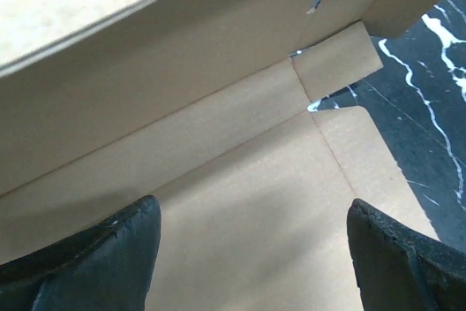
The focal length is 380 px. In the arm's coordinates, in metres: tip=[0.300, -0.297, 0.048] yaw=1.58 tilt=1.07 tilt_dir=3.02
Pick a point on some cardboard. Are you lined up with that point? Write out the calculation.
Cardboard: at (245, 178)
Going straight down, the gripper lands at: (237, 212)
Error right in the image: about 0.003 m
Error up in the image: about 0.016 m
Image right, in the arm's axes = (cos(yaw), sin(yaw)) = (cos(1.58), sin(1.58)) = (-0.009, 1.000)
Image up, in the arm's axes = (-sin(yaw), cos(yaw)) = (-1.000, -0.009)
Move = error right * image right + error up * image up = 0.003 * (-0.009, 1.000) + 0.016 * (-1.000, -0.009) = (-0.016, 0.003) m
Target = tip + move = (0.300, -0.297) + (-0.016, 0.003) = (0.284, -0.294) m
Distance to move = sqrt((-0.016)^2 + 0.003^2) = 0.016 m
Lined up (within 0.02 m)? 0.016 < 0.02, so yes
